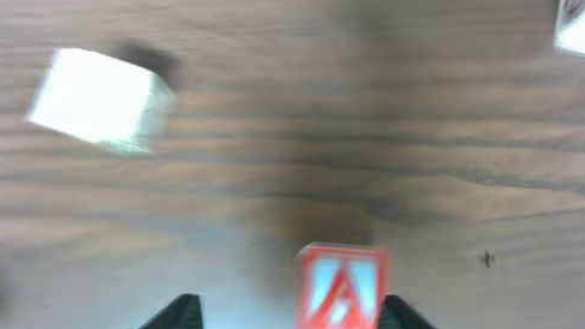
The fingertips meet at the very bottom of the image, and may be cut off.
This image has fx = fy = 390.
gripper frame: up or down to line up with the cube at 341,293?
Down
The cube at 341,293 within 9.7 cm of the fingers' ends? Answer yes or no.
Yes
